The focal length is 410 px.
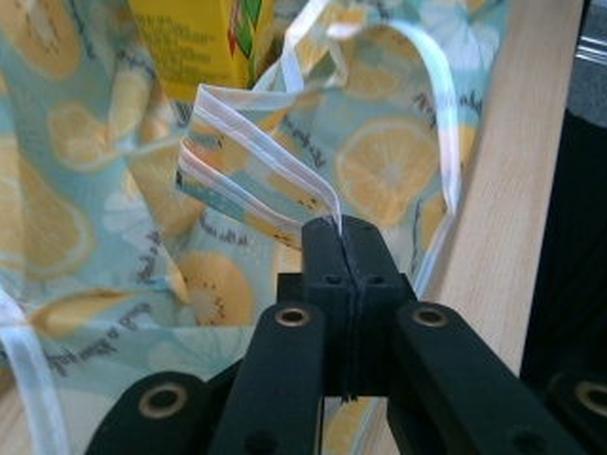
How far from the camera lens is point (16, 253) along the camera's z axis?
0.16m

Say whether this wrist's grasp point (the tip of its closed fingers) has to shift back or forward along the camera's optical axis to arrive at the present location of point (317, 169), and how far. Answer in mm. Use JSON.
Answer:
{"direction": "forward", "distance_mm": 90}

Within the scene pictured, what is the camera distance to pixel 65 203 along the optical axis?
18.0 cm

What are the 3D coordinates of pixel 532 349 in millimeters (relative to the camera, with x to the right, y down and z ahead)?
(138, 74, 250)

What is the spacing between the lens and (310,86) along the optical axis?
0.21 m

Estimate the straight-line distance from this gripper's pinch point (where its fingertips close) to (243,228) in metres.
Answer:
0.08

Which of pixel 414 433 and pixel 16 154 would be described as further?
pixel 16 154

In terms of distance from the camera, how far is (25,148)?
170mm

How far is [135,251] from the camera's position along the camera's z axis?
183 millimetres

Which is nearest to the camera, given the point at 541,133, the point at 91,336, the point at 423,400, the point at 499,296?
the point at 423,400

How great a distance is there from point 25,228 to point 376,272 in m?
0.15

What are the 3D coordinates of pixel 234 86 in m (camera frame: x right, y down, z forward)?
(-0.032, -0.065, 0.187)

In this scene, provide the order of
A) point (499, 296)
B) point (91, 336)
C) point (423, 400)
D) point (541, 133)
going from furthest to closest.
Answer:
point (541, 133) > point (499, 296) > point (91, 336) > point (423, 400)

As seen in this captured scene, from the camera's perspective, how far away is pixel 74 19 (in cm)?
19.9

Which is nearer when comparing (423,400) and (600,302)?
(423,400)

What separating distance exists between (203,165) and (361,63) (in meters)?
0.12

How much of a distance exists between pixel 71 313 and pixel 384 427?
0.13 meters

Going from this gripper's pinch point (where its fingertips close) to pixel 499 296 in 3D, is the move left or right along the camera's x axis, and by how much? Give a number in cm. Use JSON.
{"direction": "right", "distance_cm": 8.1}

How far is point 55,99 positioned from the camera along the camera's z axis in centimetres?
19.0

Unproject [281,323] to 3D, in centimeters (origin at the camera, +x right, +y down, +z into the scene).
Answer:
(-0.4, 1.7, 7.1)

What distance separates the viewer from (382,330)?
8.1 centimetres

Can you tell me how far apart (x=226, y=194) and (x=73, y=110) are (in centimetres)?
11.2

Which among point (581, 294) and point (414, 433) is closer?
point (414, 433)

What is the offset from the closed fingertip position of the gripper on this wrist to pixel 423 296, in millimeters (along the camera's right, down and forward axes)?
(47, 25, 75)

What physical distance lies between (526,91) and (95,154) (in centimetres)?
23.8

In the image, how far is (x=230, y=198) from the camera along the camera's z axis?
0.14m

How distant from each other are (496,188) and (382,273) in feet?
0.51
